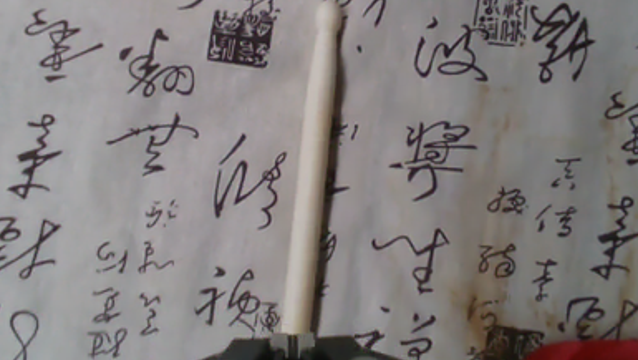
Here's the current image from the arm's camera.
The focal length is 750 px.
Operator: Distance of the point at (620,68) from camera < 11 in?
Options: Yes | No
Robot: No
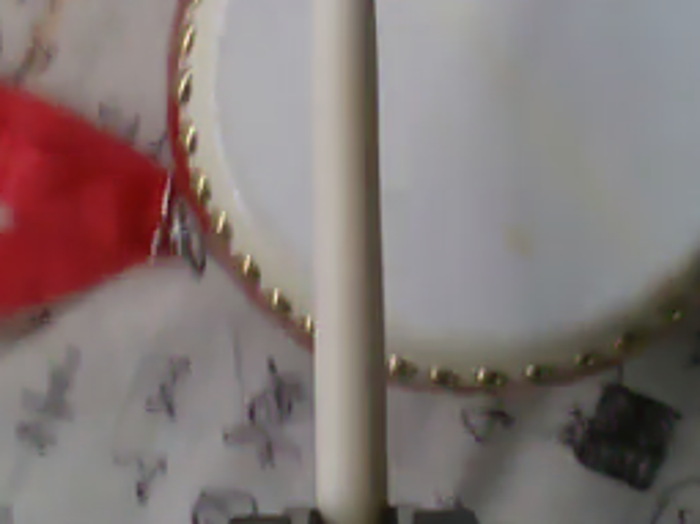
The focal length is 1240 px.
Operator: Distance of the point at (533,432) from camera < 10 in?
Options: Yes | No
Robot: No
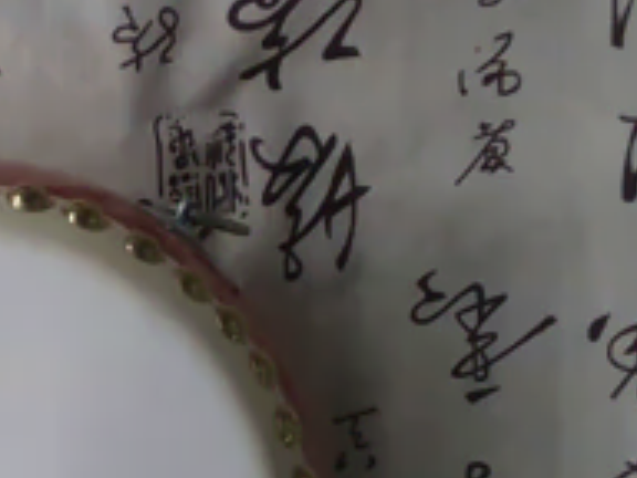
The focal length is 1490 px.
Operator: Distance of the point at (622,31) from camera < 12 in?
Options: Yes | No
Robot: No
